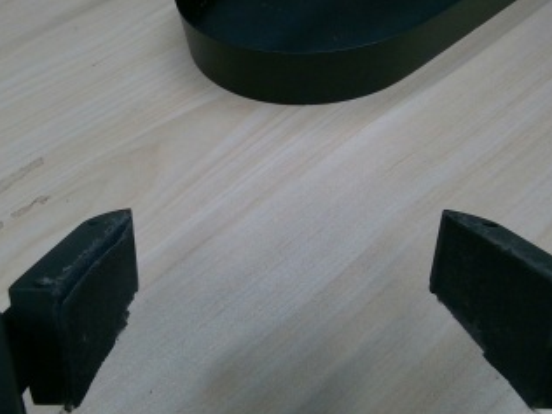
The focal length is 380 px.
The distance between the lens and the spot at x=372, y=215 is 6.3 inches.
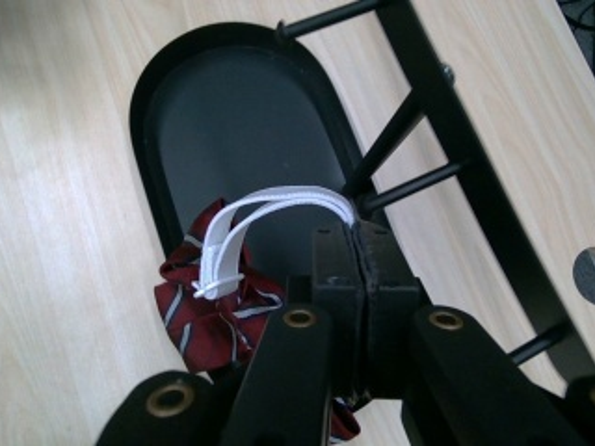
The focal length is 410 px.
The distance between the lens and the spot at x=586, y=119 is 13.9 inches.
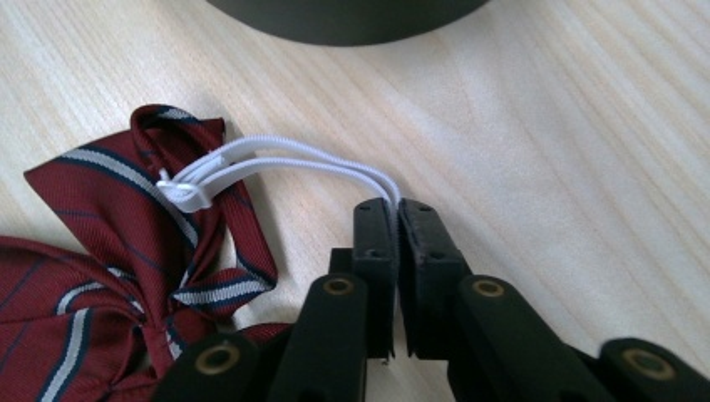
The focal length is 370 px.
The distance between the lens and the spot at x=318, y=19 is 3.9 inches.
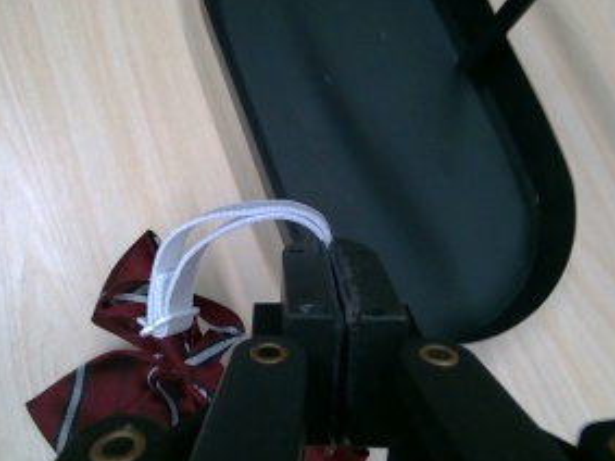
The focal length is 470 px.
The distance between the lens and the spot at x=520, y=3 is 9.4 inches.
